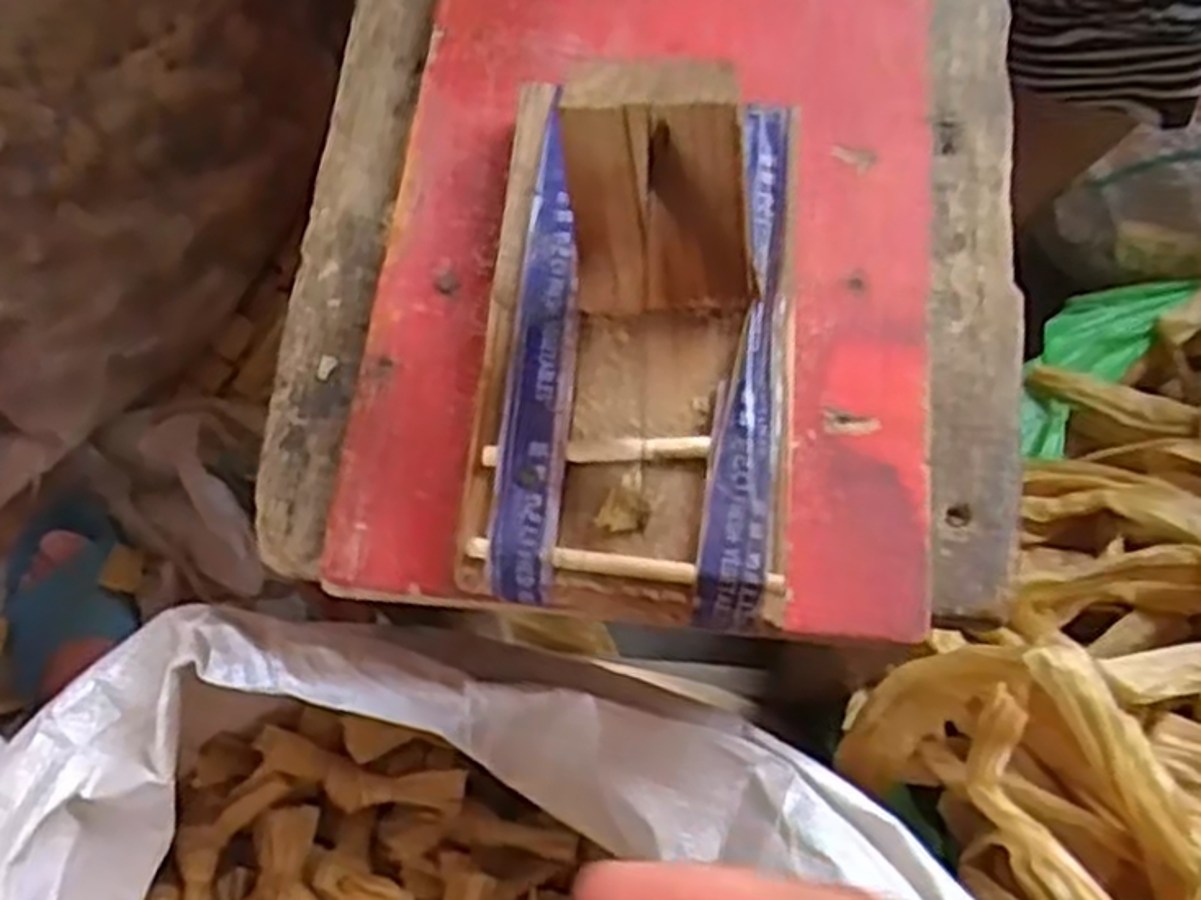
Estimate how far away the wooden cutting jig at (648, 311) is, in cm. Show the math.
Edges: (633, 58), (619, 618)
Real span ≈ 14.9 cm
Apparent span = √((633 - 619)² + (618 - 58)²) = 560 px
Focal length ≈ 1130 px
Depth = focal length · real span / apparent span = 1130 · 14.9 / 560 = 30.1 cm
